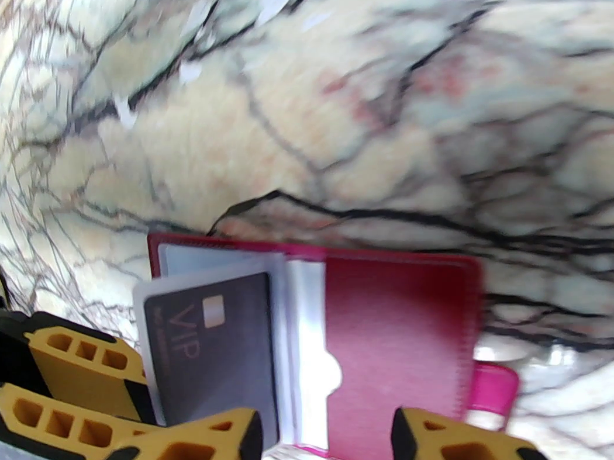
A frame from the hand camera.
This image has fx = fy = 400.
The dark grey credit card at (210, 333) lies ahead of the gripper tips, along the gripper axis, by 3.7 cm.
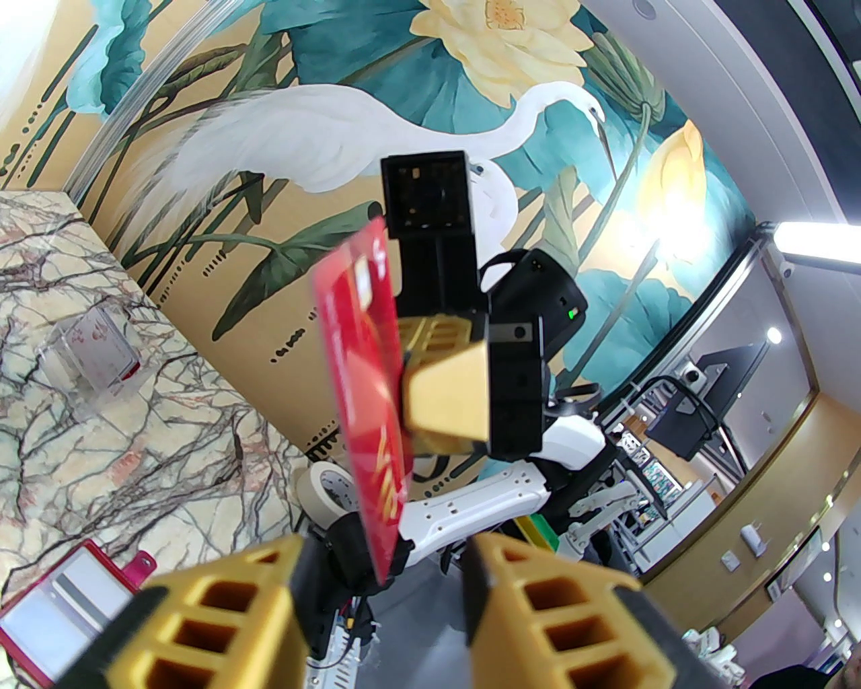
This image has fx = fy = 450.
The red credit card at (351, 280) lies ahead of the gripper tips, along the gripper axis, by 2.6 cm.
